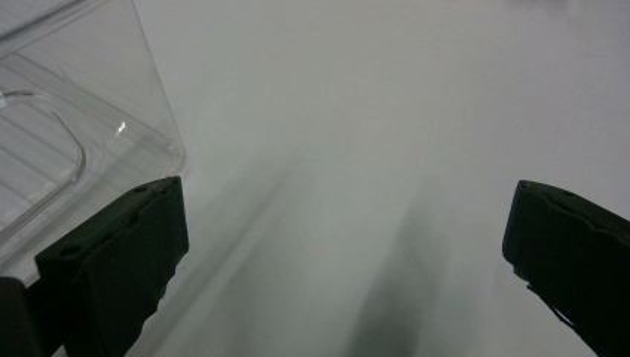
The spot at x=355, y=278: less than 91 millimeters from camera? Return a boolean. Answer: false
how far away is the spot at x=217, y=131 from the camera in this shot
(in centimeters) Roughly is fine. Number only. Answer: 15
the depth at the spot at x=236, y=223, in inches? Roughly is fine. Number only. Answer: 5
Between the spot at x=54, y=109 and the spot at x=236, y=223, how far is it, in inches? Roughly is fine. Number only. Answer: 4
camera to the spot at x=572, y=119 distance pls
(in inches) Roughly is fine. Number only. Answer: 7
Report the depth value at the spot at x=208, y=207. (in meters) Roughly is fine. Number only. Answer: 0.13
